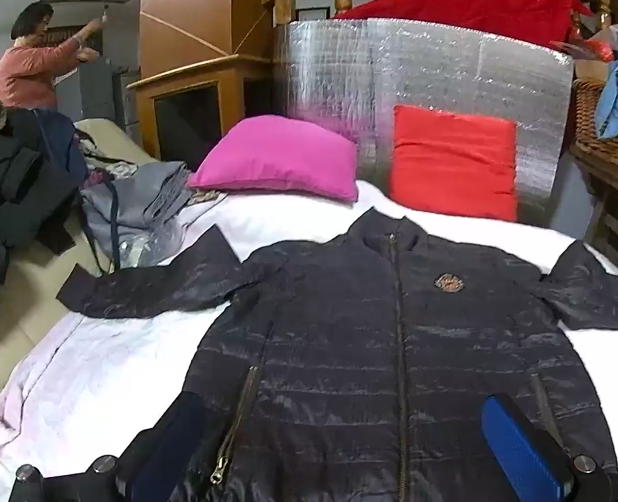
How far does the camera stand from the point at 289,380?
13.59 inches

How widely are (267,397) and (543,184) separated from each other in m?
1.12

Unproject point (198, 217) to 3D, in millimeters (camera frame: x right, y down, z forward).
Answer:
(-269, -86, 761)

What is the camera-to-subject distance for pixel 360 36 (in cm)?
90.0

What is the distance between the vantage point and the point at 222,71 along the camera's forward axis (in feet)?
2.85

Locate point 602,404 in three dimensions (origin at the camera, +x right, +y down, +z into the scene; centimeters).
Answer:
(38.1, 18.4, 25.8)

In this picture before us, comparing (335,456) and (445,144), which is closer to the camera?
(335,456)

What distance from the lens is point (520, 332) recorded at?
1.204ft

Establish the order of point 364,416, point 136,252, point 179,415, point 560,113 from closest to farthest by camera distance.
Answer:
point 179,415 < point 364,416 < point 136,252 < point 560,113

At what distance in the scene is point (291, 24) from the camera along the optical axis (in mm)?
926

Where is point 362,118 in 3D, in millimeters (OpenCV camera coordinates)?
(171, -461, 1051)

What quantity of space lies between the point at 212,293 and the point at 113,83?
468.9 centimetres

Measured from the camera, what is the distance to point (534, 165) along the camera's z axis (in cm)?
90.4

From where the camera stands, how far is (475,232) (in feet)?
2.33

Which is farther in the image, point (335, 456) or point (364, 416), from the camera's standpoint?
point (364, 416)

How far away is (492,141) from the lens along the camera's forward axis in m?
0.86

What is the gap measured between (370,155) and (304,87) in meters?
0.34

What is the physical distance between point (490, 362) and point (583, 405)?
13.5cm

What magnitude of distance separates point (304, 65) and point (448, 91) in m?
0.48

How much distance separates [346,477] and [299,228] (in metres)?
0.55

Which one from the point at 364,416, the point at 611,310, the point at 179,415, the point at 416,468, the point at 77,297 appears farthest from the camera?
the point at 77,297

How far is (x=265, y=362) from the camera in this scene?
371 mm

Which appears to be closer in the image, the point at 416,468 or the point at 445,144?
the point at 416,468
